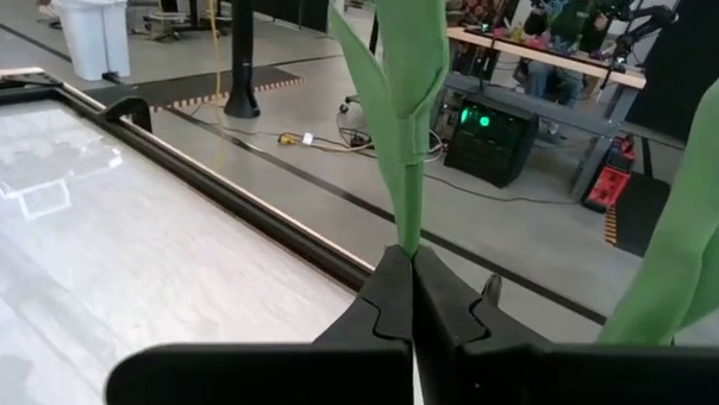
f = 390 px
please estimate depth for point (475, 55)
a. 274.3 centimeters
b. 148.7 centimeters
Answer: a.
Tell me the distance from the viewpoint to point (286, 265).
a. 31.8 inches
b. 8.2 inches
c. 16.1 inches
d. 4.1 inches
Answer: c.
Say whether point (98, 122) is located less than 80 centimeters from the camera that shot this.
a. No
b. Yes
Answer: b.
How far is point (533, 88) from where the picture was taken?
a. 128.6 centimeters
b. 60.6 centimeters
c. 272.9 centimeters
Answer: c.
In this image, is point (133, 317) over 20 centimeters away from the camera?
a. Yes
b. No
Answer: a.
